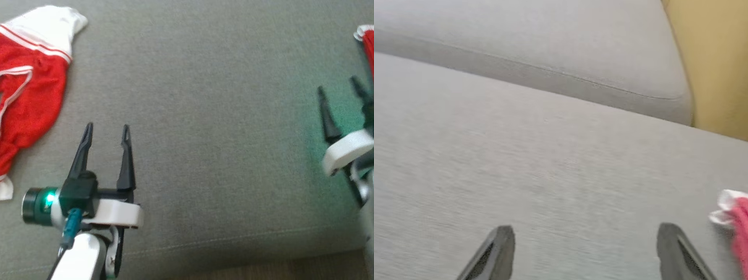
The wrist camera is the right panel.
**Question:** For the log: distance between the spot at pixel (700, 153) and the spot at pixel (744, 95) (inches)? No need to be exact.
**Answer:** Around 9 in.

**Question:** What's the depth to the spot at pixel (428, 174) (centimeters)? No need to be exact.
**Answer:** Around 23 cm.

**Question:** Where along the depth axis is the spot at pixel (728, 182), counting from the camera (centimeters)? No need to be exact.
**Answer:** Around 29 cm.

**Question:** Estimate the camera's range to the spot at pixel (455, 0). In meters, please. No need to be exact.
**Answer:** Around 0.63 m.

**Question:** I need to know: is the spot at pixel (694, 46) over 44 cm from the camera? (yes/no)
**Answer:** Yes.

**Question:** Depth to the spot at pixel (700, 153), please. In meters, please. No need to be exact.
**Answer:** Around 0.33 m.

